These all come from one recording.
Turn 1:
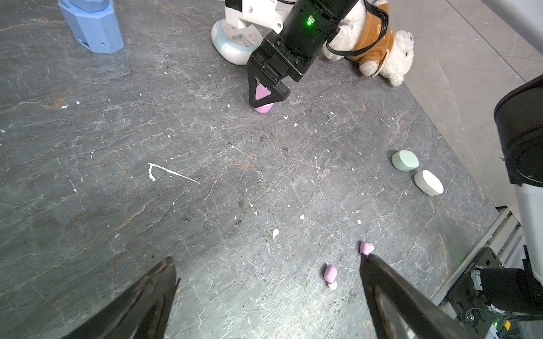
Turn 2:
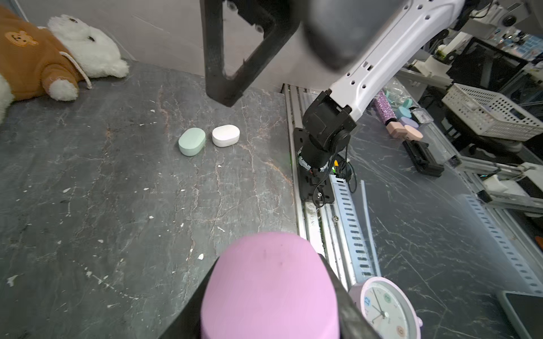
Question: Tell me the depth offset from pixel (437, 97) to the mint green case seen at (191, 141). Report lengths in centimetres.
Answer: -66.6cm.

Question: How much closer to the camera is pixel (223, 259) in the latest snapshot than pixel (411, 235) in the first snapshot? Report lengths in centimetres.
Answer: 29.5cm.

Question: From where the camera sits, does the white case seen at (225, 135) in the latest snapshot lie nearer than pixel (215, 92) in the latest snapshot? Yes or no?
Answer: No.

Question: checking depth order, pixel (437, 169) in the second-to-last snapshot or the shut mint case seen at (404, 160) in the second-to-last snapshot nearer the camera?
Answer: The shut mint case seen at (404, 160) in the second-to-last snapshot.

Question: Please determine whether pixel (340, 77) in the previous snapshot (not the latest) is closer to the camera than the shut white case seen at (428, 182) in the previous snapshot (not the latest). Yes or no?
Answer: No.

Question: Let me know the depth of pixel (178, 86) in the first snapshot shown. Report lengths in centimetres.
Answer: 32.1cm.

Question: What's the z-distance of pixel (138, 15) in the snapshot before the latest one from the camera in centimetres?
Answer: 35.3cm.

